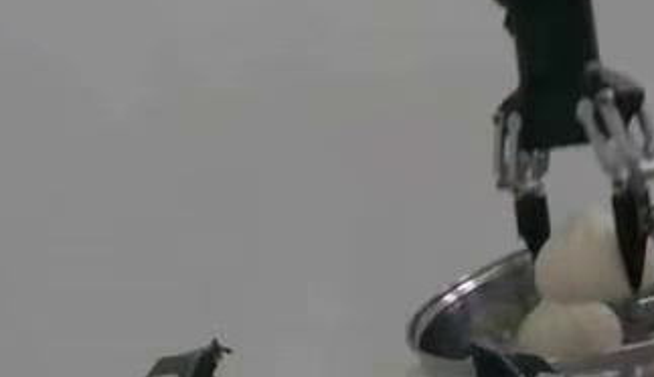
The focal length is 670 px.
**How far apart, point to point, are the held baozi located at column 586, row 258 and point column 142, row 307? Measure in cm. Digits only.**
44.7

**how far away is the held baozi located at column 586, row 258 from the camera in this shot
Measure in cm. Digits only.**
42.2

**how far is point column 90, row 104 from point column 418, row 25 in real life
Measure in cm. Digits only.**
35.1

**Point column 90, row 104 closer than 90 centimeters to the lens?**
yes

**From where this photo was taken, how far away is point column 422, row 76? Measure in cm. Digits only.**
71.4

